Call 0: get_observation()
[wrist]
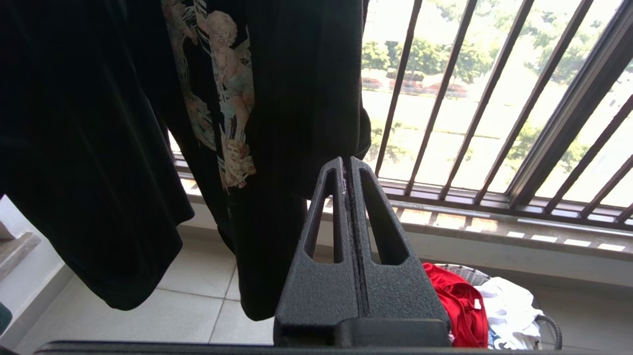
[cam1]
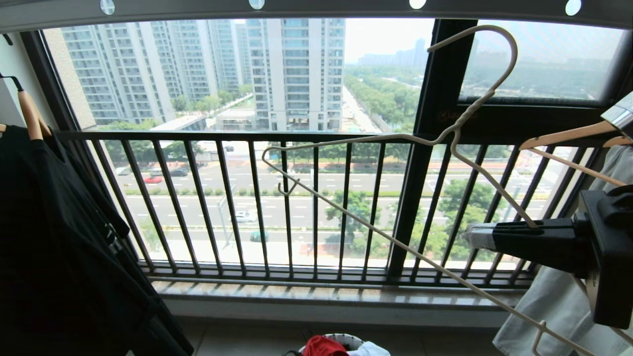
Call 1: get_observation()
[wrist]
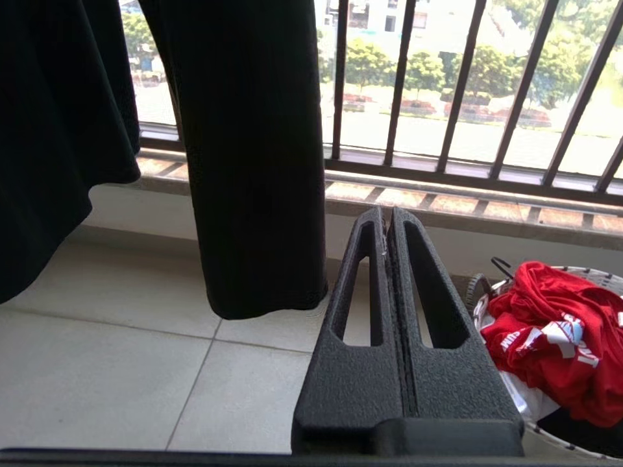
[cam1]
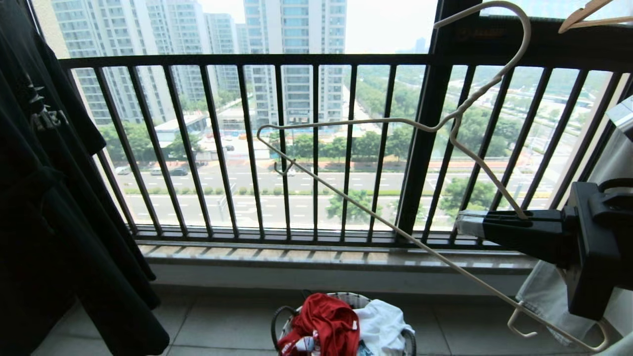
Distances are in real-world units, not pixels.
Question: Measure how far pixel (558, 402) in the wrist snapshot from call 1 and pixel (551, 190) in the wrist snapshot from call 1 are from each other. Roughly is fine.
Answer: roughly 57 centimetres

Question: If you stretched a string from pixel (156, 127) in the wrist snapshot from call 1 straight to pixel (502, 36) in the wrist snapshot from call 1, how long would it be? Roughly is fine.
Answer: roughly 82 centimetres

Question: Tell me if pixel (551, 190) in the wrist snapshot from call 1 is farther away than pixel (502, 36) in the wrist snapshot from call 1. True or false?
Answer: true

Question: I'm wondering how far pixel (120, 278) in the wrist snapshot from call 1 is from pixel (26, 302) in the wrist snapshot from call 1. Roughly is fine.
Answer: roughly 21 centimetres

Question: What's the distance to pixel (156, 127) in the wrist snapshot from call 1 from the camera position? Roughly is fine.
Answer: roughly 109 centimetres

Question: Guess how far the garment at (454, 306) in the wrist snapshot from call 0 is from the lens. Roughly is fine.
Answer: roughly 78 centimetres

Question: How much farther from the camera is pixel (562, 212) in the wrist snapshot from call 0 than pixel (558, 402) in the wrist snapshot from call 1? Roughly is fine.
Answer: 60 centimetres

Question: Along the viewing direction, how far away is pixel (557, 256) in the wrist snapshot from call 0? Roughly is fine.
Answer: roughly 116 centimetres

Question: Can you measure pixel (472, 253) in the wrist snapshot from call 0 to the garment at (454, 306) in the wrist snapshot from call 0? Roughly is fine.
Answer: roughly 51 centimetres

